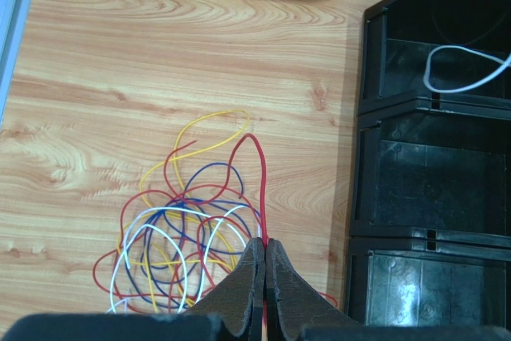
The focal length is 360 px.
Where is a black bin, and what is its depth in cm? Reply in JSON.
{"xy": [464, 179], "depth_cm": 38.1}
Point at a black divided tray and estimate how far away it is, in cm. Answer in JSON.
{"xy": [425, 283], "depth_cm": 36.2}
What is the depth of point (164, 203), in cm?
36.2
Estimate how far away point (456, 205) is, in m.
0.376
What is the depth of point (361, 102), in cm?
36.0
